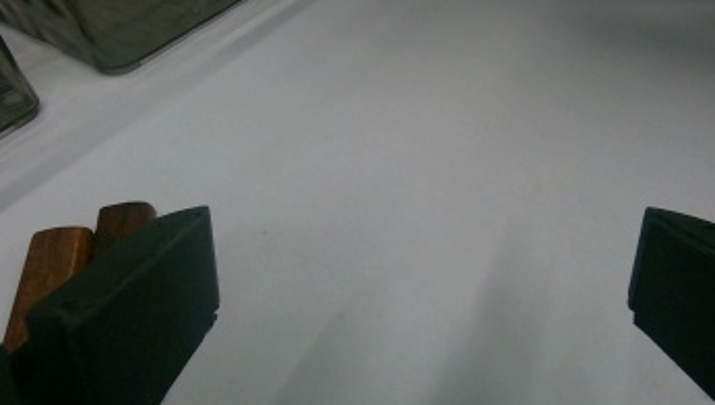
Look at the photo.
### Can you tell how far pixel column 416, row 199 is from the camera (inches)? Round it.
7 inches

### Can you tell how far pixel column 302, row 319 is from the camera (inches)? Round it.
5 inches

### Can you tell how far pixel column 362, row 127 is from the camera (inches)? Round it.
7 inches

### Can you tell how far pixel column 329, row 222 is from the camera (inches)? Round it.
6 inches

### Can you tell how far pixel column 102, row 211 is from the camera (inches)? Round it.
6 inches

